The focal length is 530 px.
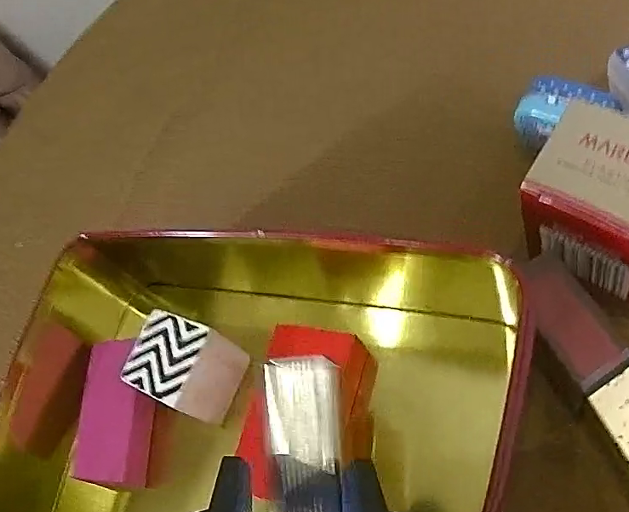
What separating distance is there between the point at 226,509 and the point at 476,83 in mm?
200

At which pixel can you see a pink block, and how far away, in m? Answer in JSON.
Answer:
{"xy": [117, 414], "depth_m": 0.179}

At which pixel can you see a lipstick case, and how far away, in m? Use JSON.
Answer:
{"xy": [620, 393], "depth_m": 0.118}

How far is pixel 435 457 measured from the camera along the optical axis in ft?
0.46

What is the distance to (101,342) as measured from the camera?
0.20m

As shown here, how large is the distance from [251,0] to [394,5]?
0.13m

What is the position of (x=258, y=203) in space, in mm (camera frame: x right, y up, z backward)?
(-25, 24, -236)

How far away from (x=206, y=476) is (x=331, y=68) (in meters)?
0.21

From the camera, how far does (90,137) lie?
1.152 ft

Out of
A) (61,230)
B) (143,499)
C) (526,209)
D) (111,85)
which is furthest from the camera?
(111,85)

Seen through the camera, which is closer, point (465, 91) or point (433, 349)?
point (433, 349)

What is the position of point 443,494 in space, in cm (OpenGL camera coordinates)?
(3.7, -6.6, -13.4)

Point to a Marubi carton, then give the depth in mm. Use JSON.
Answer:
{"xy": [607, 197], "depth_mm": 122}

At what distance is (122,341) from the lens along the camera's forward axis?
194mm

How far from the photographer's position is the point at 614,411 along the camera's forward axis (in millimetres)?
116

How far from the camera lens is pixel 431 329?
0.16 metres

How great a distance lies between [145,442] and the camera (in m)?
0.18

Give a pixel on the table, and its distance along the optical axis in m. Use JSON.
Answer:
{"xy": [296, 103], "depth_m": 0.261}

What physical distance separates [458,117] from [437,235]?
0.194 ft

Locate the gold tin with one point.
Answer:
[432, 282]

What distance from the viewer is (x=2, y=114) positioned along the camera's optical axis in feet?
2.30

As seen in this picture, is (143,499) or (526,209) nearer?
(526,209)

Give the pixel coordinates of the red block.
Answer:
(322,350)
